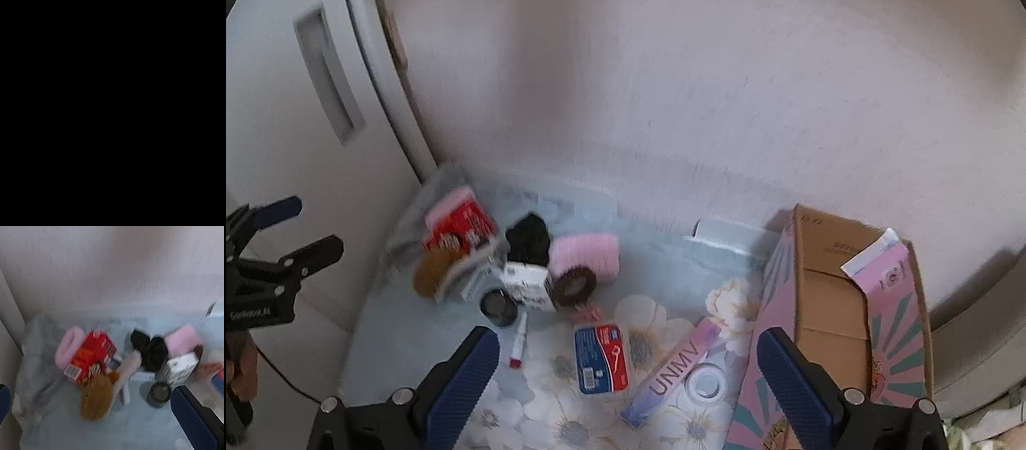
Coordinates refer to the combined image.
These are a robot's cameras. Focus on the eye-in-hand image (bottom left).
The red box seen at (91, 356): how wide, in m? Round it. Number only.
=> 0.06
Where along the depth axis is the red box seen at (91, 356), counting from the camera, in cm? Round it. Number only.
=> 30
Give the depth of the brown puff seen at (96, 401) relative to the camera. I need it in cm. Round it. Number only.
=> 27
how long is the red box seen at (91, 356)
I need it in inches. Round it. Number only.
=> 4
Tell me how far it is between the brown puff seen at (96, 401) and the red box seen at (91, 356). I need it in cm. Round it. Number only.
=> 7
